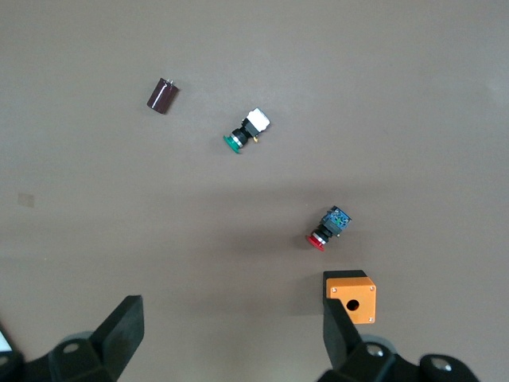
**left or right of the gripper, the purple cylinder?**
Left.

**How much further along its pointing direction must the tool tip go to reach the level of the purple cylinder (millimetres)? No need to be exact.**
~360 mm.

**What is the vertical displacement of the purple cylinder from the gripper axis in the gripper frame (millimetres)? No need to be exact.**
183 mm up.

